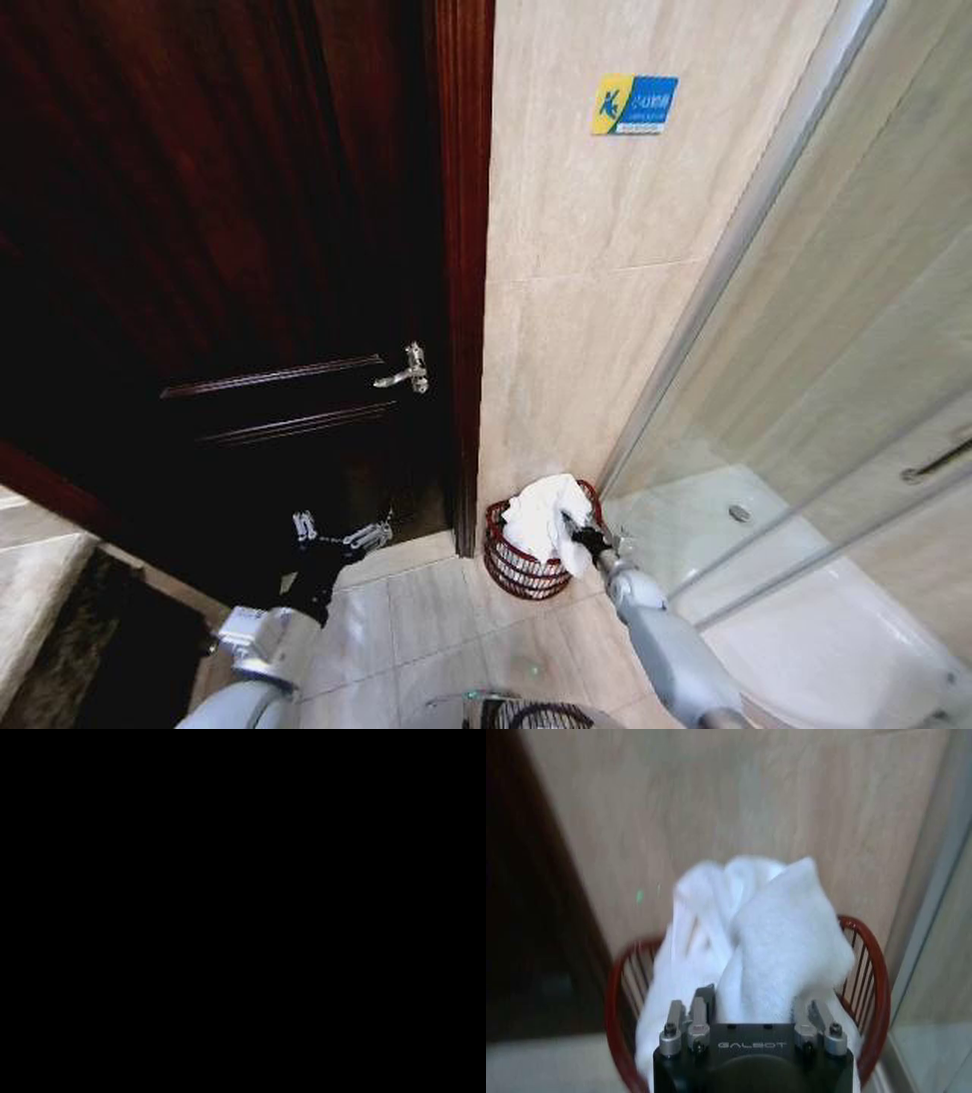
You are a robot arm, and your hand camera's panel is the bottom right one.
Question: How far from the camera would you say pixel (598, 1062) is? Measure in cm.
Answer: 73.2

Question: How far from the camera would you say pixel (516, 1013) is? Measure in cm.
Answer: 73.9

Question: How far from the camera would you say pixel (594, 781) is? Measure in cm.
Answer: 33.4

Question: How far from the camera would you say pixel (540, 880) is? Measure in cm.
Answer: 38.5

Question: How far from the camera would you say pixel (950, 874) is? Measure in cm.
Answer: 32.4

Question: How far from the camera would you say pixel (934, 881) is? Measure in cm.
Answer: 33.8

